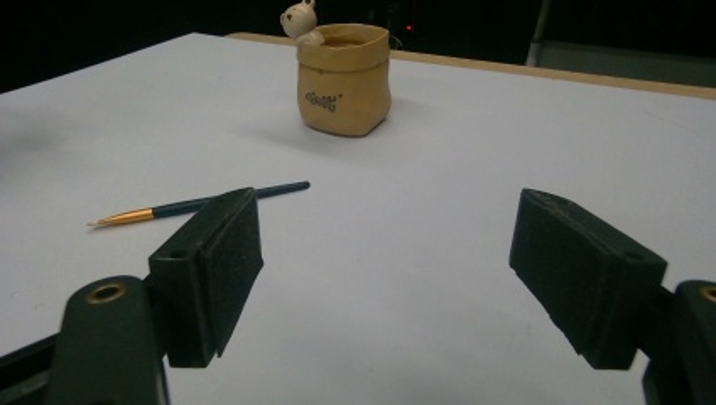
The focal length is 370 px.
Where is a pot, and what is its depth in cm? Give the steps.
Location: (341, 78)
Endpoints: (298, 80), (387, 80)
Size in the image = 387 - 298 = 89 px
Real size ≈ 7.6 cm
Depth = focal length × real size / size in the image = 370 × 7.6 / 89 = 31.6 cm
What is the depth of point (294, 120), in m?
0.36
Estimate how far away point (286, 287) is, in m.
0.20
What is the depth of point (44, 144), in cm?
35.0
